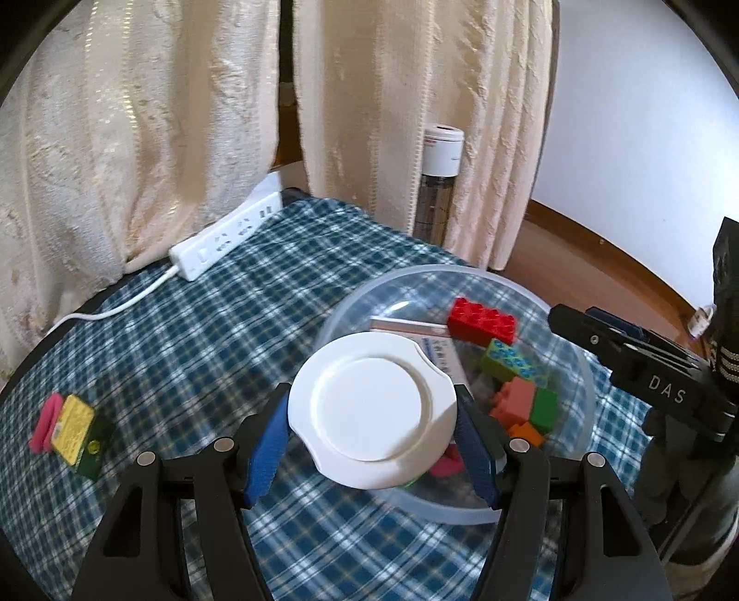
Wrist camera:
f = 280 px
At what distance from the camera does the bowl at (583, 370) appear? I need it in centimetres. 18 cm, roughly.
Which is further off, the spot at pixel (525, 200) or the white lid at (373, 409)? The spot at pixel (525, 200).
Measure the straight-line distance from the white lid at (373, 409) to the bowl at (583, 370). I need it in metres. That's roughly 0.19 m.
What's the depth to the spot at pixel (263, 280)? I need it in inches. 12 in or so.
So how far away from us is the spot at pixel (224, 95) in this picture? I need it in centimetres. It's 20 cm away.
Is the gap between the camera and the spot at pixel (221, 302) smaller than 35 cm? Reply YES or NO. YES
